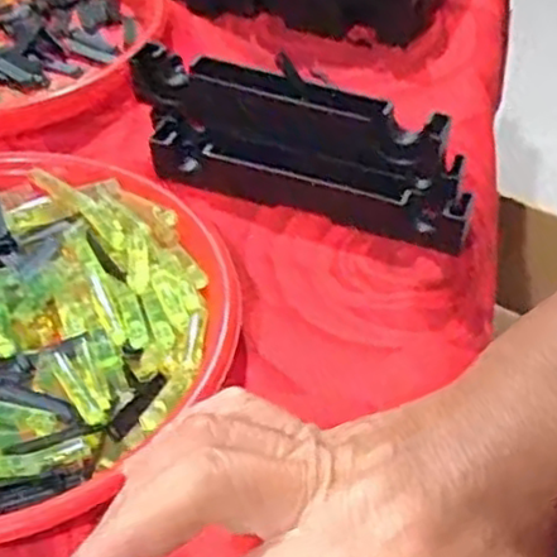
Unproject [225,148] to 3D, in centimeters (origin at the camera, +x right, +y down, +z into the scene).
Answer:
(-3.1, -7.5, 51.3)

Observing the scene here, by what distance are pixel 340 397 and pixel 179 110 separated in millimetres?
207

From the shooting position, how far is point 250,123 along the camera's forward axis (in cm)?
50.5

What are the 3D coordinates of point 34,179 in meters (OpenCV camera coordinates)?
(-0.140, -0.055, 0.506)

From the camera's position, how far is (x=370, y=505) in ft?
0.742

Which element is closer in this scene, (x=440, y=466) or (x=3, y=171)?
(x=440, y=466)

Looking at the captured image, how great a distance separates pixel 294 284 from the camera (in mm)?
479

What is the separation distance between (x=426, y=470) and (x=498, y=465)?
2.1 centimetres

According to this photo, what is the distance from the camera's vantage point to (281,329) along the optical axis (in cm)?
45.2

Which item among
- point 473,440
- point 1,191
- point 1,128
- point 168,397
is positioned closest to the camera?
point 473,440

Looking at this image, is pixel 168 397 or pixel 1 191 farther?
pixel 1 191

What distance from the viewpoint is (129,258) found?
45.9 centimetres

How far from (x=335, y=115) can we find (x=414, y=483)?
0.997 ft

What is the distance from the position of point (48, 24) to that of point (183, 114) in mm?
190

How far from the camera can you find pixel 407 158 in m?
0.497

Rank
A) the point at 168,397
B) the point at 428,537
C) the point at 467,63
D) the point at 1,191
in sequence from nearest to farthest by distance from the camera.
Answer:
the point at 428,537 < the point at 168,397 < the point at 1,191 < the point at 467,63

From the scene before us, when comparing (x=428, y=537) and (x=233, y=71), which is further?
(x=233, y=71)

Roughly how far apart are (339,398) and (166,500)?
212mm

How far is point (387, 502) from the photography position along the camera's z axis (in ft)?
0.746

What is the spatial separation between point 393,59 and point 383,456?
459 mm

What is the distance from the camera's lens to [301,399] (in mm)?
419

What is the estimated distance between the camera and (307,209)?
1.699 feet

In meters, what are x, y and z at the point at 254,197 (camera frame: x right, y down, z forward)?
(-0.014, -0.047, 0.520)
